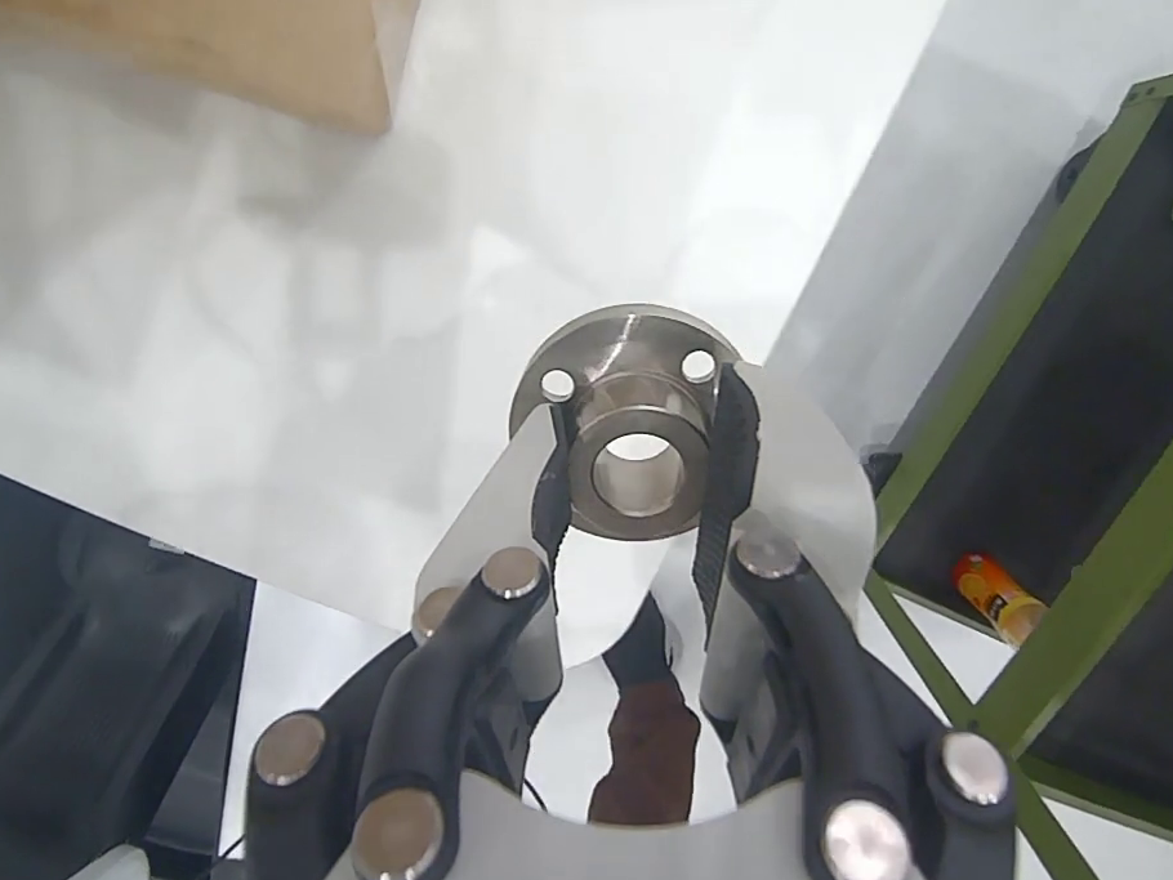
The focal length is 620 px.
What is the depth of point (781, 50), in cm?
20.4
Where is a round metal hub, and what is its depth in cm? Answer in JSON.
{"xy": [637, 379], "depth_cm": 12.6}
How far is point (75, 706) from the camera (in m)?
0.593
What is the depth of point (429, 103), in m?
0.211
